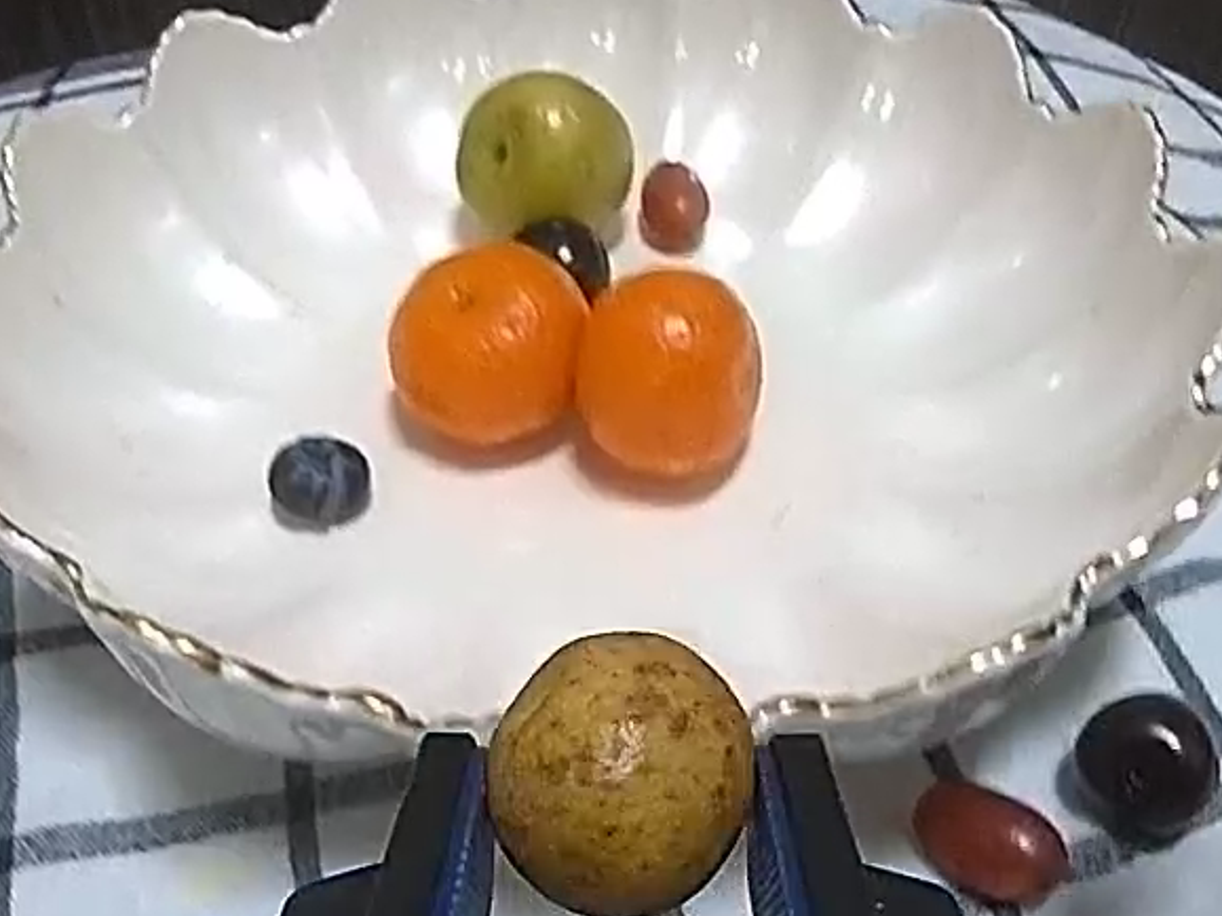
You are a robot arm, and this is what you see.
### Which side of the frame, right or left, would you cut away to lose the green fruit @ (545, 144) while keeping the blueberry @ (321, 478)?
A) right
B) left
A) right

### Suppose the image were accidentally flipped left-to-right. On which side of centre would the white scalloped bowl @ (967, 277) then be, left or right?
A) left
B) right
A) left

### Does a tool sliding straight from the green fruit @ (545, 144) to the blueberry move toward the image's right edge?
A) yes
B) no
B) no

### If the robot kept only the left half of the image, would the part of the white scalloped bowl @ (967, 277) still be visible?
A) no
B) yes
A) no

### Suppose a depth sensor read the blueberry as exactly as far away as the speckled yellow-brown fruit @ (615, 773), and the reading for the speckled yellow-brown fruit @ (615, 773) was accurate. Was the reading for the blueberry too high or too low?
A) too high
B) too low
B) too low

